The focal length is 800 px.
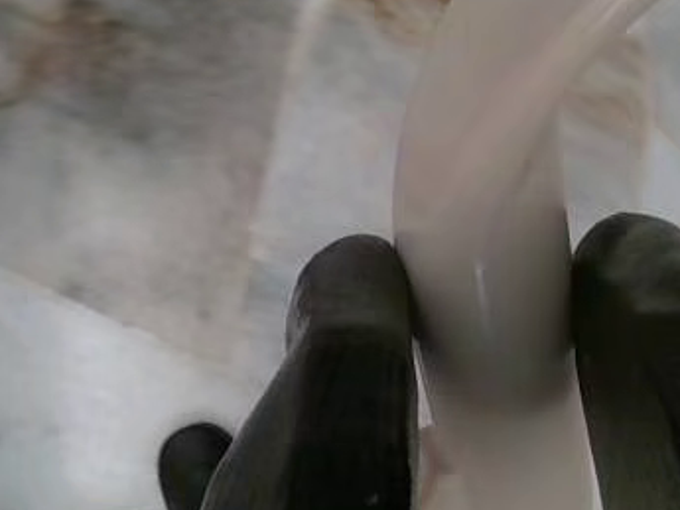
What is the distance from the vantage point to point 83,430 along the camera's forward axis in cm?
63.8

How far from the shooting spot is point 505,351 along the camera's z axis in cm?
9.0

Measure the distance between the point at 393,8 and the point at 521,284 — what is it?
0.640m

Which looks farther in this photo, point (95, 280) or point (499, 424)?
point (95, 280)

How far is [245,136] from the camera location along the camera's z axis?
0.669m

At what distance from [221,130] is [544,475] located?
593 millimetres

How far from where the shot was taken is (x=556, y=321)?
9.1 centimetres

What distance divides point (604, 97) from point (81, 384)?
0.501 metres

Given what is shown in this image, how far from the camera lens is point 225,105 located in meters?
0.671

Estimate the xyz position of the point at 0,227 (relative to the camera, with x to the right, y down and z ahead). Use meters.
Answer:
(-0.275, -0.022, 0.653)

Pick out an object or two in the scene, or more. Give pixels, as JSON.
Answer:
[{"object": "curved cream plastic handle", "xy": [533, 40]}]

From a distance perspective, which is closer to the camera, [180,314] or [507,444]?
[507,444]

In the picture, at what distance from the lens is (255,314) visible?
653 mm

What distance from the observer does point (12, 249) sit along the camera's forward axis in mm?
651

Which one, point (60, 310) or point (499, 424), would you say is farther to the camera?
point (60, 310)

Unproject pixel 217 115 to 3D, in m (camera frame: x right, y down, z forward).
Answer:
(-0.103, -0.117, 0.670)

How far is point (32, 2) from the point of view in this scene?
2.216 ft

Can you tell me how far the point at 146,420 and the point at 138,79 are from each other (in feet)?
0.925
